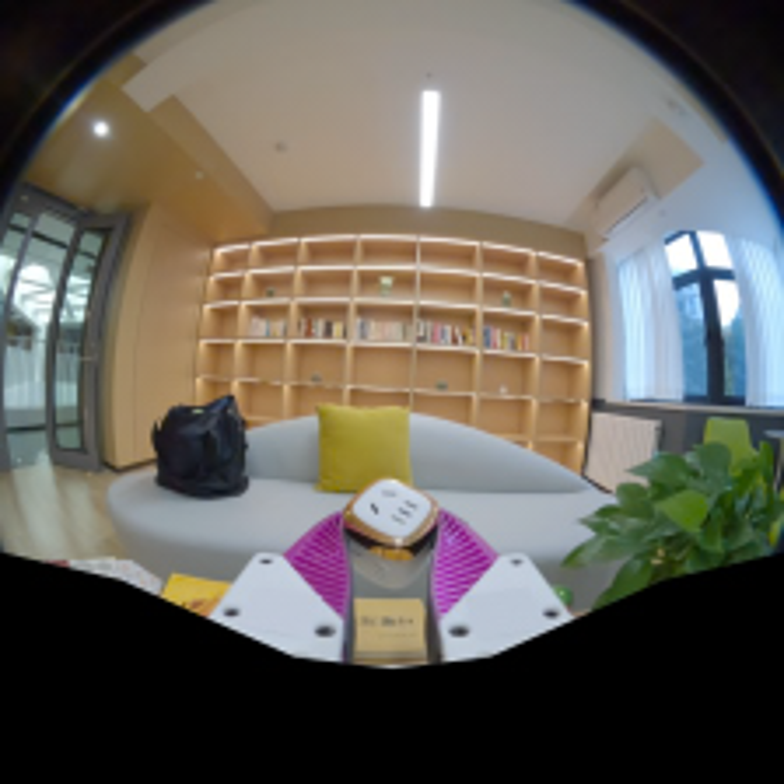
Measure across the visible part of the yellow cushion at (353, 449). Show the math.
True size ≈ 35.8 cm
Opposite edges: (320, 449), (407, 449)
Apparent size = 407 - 320 = 87 px
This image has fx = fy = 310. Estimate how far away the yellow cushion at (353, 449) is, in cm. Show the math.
Depth = focal length · true size / apparent size = 310 · 35.8 / 87 = 127.6 cm
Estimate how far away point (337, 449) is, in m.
1.193
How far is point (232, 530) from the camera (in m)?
0.717
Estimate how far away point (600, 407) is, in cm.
244.7
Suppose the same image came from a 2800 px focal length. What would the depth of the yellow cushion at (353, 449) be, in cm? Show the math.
Depth = focal length · true size / apparent size = 2800 · 35.8 / 87 = 1152.2 cm
